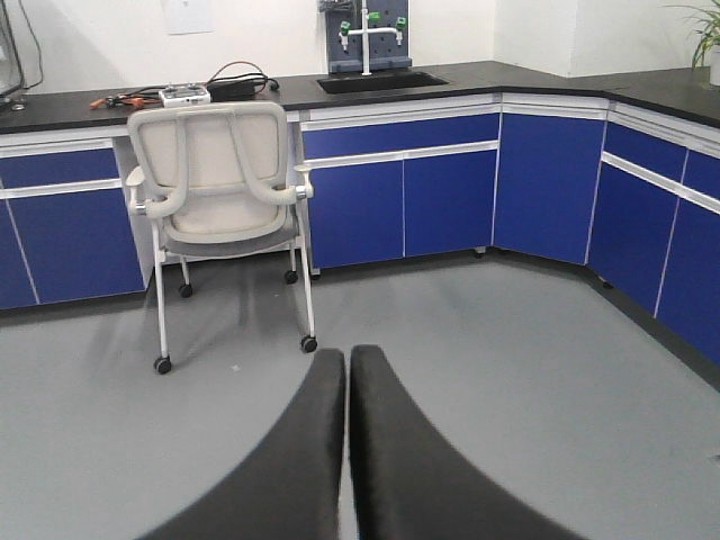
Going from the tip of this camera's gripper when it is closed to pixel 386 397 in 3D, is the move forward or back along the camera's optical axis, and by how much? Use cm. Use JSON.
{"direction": "back", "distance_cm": 2.8}

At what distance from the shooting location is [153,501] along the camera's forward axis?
1.286 metres

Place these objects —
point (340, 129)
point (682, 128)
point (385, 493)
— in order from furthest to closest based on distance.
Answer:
1. point (340, 129)
2. point (682, 128)
3. point (385, 493)

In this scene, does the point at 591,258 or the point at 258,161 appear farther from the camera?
the point at 591,258

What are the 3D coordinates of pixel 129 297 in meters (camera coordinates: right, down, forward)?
(-0.869, 0.216, 2.203)

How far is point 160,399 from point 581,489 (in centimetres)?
114.7

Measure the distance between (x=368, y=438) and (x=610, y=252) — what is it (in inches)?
82.66

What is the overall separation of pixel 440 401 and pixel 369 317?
47.6 cm

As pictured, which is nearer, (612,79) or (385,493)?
(385,493)

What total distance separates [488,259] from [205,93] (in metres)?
1.319

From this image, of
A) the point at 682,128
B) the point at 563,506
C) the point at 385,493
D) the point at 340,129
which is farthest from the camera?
the point at 340,129

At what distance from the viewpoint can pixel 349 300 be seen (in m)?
2.108

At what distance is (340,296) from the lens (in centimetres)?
214.1

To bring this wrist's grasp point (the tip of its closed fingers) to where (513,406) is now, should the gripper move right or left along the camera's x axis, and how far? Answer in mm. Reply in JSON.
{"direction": "right", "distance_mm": 462}

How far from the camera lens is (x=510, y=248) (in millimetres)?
2241

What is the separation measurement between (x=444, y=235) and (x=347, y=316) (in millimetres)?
552

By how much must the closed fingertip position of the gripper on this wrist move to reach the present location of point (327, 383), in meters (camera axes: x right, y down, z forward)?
(-0.004, -0.005, -0.023)

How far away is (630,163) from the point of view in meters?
1.779

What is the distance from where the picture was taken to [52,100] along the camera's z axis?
2.203m

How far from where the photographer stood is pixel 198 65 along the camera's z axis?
2.459 meters

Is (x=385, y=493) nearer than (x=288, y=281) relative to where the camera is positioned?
Yes

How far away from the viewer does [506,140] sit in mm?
2093

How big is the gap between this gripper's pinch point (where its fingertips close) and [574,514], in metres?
1.357

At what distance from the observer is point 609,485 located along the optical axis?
1.306 metres

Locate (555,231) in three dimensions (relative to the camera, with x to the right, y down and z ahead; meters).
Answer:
(0.768, -0.045, 2.064)

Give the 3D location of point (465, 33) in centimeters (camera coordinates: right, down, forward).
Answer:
(55.2, -99.6, 263.4)

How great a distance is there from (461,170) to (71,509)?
164.6 centimetres
